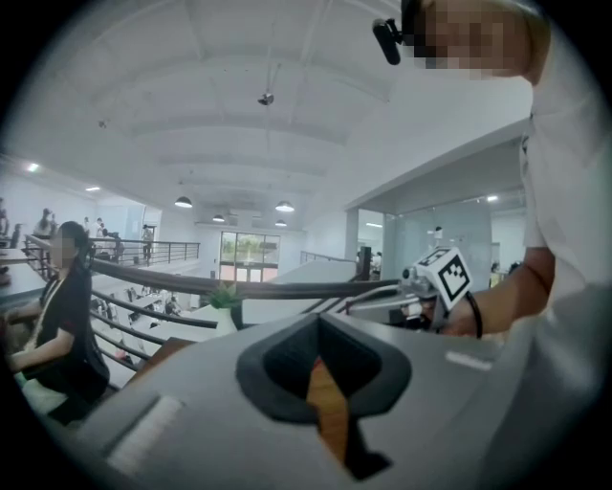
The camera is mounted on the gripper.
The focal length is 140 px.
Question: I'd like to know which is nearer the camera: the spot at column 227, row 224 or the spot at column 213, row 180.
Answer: The spot at column 213, row 180

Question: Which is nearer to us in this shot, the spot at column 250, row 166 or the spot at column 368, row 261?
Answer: The spot at column 368, row 261

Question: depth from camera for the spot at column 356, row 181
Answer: 9.0 feet

